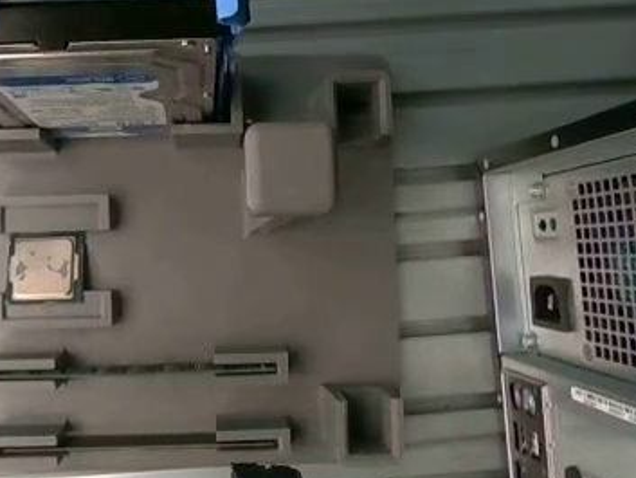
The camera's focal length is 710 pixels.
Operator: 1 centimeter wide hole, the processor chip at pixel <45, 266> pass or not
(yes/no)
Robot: No
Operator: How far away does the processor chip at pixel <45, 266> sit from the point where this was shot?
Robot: 35.3 centimeters or so.
